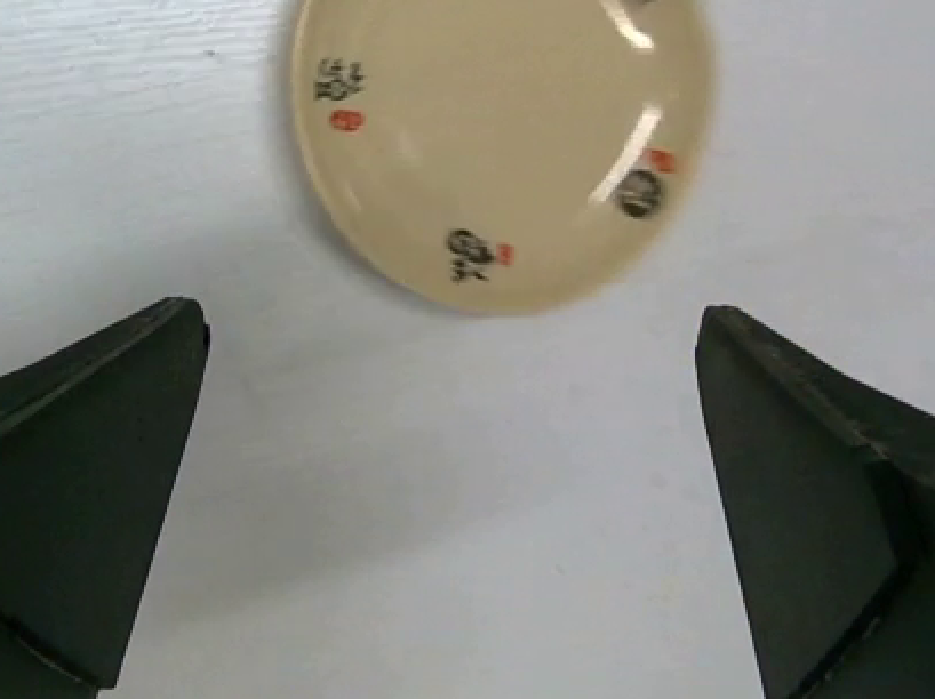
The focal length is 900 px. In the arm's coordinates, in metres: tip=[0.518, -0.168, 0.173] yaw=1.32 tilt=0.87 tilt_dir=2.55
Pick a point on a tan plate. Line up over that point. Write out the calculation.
Tan plate: pixel (504, 39)
Going straight down, the gripper lands at: (289, 232)
Offset right in the picture ~ 0.073 m
Offset up in the picture ~ 0.065 m
Picture right, in the arm's axes = (cos(yaw), sin(yaw)) = (cos(1.32), sin(1.32)) = (0.248, 0.969)
Picture up, in the arm's axes = (-sin(yaw), cos(yaw)) = (-0.969, 0.248)
Move = offset right * picture right + offset up * picture up = 0.073 * (0.248, 0.969) + 0.065 * (-0.969, 0.248) = (-0.045, 0.087) m
Target = tip + move = (0.518, -0.168) + (-0.045, 0.087) = (0.473, -0.081) m
Distance to move = sqrt((-0.045)**2 + 0.087**2) = 0.098 m
Lined up to begin with (within 0.02 m)? 0.098 >= 0.02, so no
